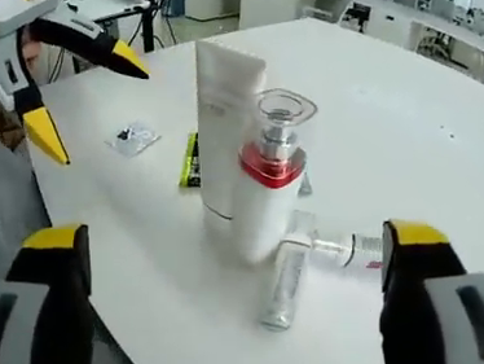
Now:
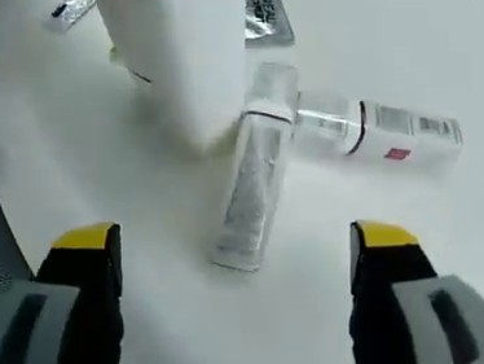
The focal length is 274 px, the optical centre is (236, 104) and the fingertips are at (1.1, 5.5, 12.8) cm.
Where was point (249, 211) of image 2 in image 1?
[287, 294]
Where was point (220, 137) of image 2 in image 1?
[266, 254]
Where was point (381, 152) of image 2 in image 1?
[364, 264]
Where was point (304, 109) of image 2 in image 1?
[318, 239]
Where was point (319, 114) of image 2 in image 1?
[326, 242]
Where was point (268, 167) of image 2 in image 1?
[297, 271]
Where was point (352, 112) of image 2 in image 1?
[347, 241]
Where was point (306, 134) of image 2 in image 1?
[318, 254]
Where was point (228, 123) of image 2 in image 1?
[274, 246]
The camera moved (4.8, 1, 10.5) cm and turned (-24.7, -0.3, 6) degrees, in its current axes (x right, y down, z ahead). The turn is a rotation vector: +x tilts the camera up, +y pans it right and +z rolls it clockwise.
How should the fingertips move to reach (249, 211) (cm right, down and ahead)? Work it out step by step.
In image 1: (287, 294)
Lens distortion: too large to triangulate
Depth by eye ≈ 12.2 cm
Right of the camera ≈ 0.6 cm
Down from the camera ≈ 5.0 cm
Offset = (right, down, depth) - fingertips = (0.6, 5.0, 12.2) - (1.1, 5.5, 12.8) = (-0.5, -0.5, -0.6) cm
If I closed now, would that point be between the fingertips? yes
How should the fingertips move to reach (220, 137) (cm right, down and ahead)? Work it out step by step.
In image 1: (266, 254)
Lens distortion: too large to triangulate
Depth by eye ≈ 15.8 cm
Right of the camera = (x - centre x) · depth / focal length = (220 - 236) · 15.8 / 274 = -0.9 cm
Down from the camera = (y - centre y) · depth / focal length = (137 - 104) · 15.8 / 274 = 1.9 cm
Offset = (right, down, depth) - fingertips = (-0.9, 1.9, 15.8) - (1.1, 5.5, 12.8) = (-2.0, -3.6, 3.0) cm
If I closed now, would that point be between the fingertips? no
